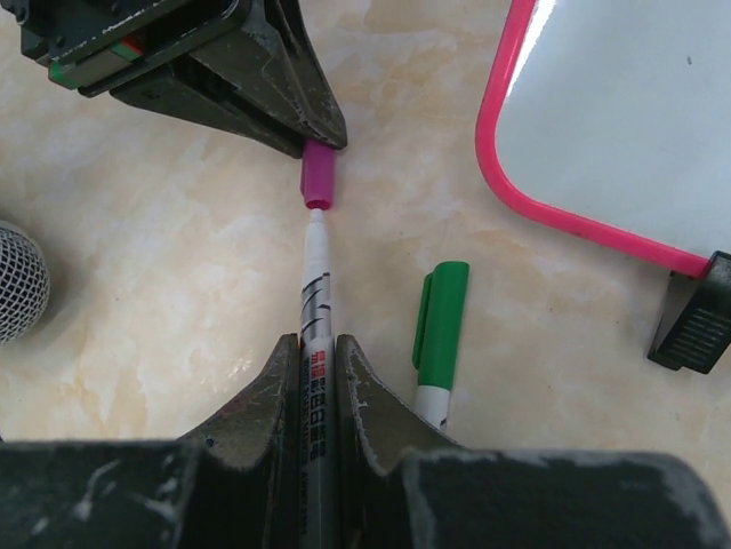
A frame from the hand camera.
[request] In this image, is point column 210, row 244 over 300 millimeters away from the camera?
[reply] No.
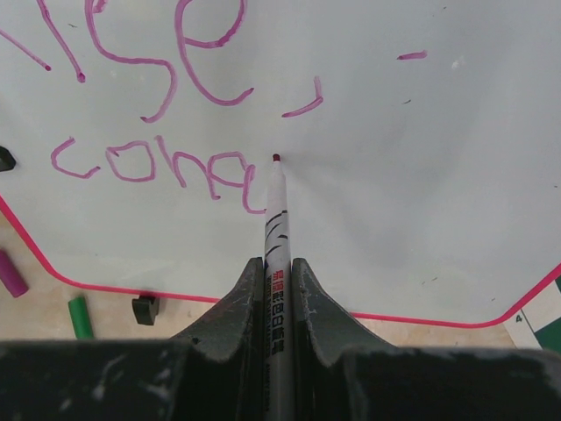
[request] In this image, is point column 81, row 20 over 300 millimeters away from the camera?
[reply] No.
